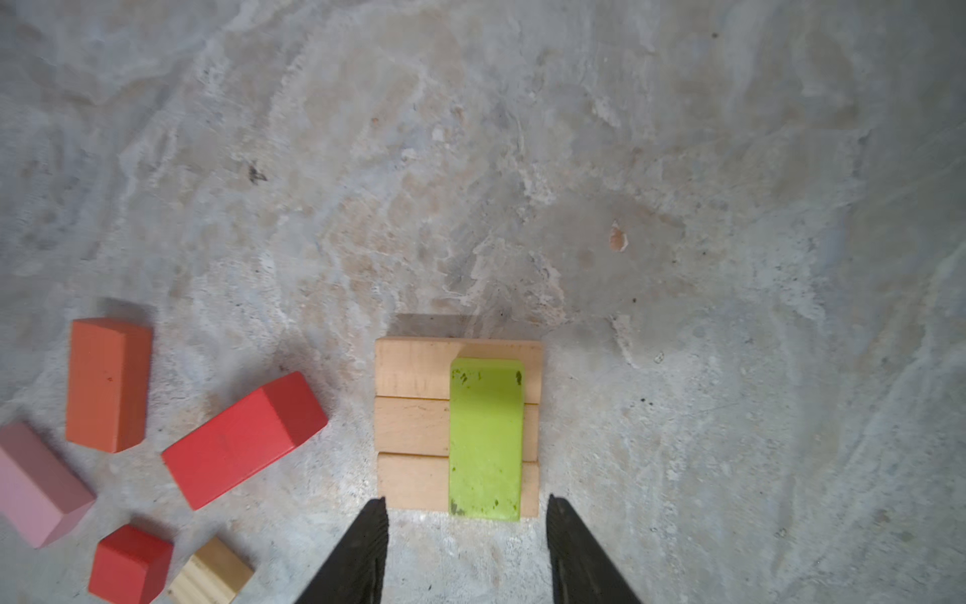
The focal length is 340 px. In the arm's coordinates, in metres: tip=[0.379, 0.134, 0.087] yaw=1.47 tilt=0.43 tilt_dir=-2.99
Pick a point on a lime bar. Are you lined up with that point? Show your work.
Lime bar: pixel (484, 380)
Where the gripper would land: (474, 451)
Gap right in the image ≈ 0.004 m
Gap up in the image ≈ 0.028 m
Image right, in the arm's axes = (cos(yaw), sin(yaw)) = (cos(1.47), sin(1.47)) = (0.101, 0.995)
Image up, in the arm's axes = (-sin(yaw), cos(yaw)) = (-0.995, 0.101)
Move = gap right × image right + gap up × image up = 0.004 × (0.101, 0.995) + 0.028 × (-0.995, 0.101) = (-0.027, 0.007) m
Target = tip + move = (0.379, 0.134) + (-0.027, 0.007) = (0.352, 0.141) m
Length of the move = √((-0.027)² + 0.007²) = 0.028 m
Lined up (within 0.02 m)? 0.028 ≥ 0.02, so no
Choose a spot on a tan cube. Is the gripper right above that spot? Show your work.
Tan cube: pixel (213, 577)
Where the gripper would land: (474, 451)
Gap right in the image ≈ -0.137 m
Gap up in the image ≈ -0.074 m
Image right, in the arm's axes = (cos(yaw), sin(yaw)) = (cos(1.47), sin(1.47)) = (0.101, 0.995)
Image up, in the arm's axes = (-sin(yaw), cos(yaw)) = (-0.995, 0.101)
Move = gap right × image right + gap up × image up = -0.137 × (0.101, 0.995) + (-0.074) × (-0.995, 0.101) = (0.060, -0.144) m
Target = tip + move = (0.379, 0.134) + (0.060, -0.144) = (0.439, -0.010) m
Length of the move = √(0.060² + (-0.144)²) = 0.156 m
Lined up (within 0.02 m)? 0.156 ≥ 0.02, so no
